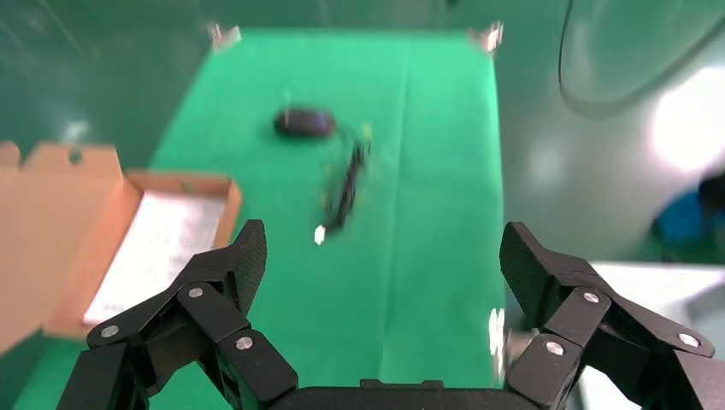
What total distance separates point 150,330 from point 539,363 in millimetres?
94

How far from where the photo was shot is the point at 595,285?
11.4cm

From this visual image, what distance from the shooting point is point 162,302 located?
0.10m

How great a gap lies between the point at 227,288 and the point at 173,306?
0.02 metres

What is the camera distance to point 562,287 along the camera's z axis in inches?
4.48

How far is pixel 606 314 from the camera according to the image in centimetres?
10.4

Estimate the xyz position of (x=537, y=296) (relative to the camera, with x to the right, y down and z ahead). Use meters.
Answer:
(0.060, 0.030, 0.128)

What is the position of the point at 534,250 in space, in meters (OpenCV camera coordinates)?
(0.062, 0.015, 0.134)

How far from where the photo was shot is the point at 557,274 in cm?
11.9

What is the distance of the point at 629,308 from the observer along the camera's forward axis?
0.338ft

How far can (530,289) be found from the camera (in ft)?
0.44

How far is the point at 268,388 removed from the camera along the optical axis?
0.241 feet

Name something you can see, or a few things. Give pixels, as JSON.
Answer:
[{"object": "mouse", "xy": [303, 121]}]
